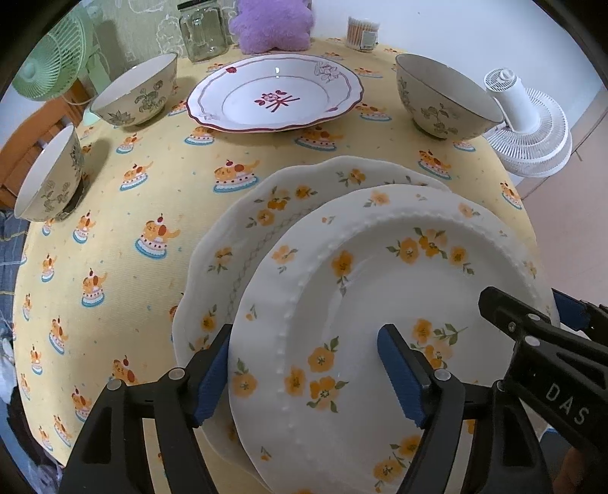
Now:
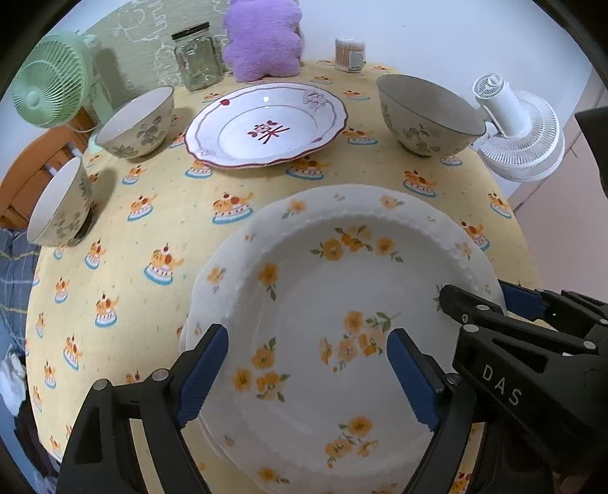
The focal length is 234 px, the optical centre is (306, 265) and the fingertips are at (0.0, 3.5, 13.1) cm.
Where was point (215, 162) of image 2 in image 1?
[219, 126]
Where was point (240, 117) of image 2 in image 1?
[247, 85]
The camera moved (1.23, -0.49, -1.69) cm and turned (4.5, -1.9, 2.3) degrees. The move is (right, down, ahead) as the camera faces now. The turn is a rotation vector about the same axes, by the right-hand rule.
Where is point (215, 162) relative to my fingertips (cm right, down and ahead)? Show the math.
Same point in image 1: (219, 126)
Lens distortion: too large to triangulate
Depth by eye ≈ 18.0 cm
Right of the camera ≈ -8.0 cm
Down from the camera ≈ -9.0 cm
Offset = (right, down, depth) - fingertips = (-8.0, -9.0, 18.0) - (0.0, 3.5, 13.1) = (-8.0, -12.5, 4.9) cm
Between the fingers? no
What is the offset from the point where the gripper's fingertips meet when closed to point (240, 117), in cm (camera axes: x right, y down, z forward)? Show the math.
Same point in image 1: (247, 85)
Lens distortion: too large to triangulate
Depth by eye ≈ 24.6 cm
Right of the camera ≈ -8.4 cm
Down from the camera ≈ -18.8 cm
Offset = (right, down, depth) - fingertips = (-8.4, -18.8, 24.6) - (0.0, 3.5, 13.1) = (-8.4, -22.3, 11.5) cm
Between the fingers? no
